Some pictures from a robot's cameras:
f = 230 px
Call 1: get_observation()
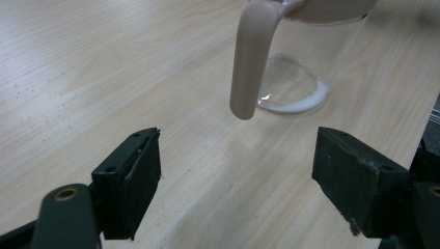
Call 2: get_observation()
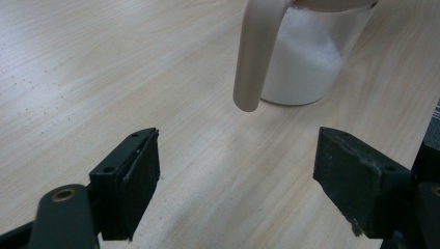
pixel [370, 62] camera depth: 21.0 cm
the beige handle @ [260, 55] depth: 11.1 cm
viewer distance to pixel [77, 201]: 6.1 cm
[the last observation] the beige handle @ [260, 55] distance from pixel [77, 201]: 9.5 cm
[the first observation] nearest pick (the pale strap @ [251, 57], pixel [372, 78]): the pale strap @ [251, 57]
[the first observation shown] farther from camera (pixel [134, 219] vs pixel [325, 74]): pixel [325, 74]
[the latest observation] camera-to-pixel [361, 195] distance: 7.1 cm
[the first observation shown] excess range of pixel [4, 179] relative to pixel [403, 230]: 8.1 cm
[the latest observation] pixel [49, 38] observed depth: 22.6 cm
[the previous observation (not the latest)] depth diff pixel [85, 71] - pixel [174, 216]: 7.9 cm
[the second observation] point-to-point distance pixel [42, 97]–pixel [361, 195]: 22.0 cm
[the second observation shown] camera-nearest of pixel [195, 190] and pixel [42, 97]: pixel [195, 190]
